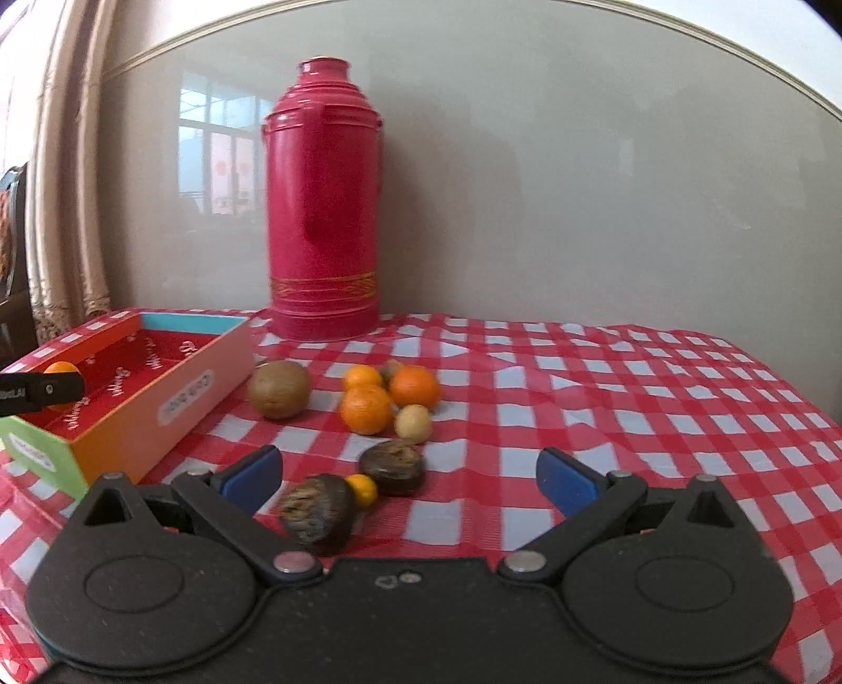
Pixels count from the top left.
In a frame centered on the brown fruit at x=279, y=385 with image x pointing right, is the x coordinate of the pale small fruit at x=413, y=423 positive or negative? Positive.
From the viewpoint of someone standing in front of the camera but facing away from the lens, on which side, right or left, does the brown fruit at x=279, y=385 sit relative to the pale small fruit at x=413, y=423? Left.
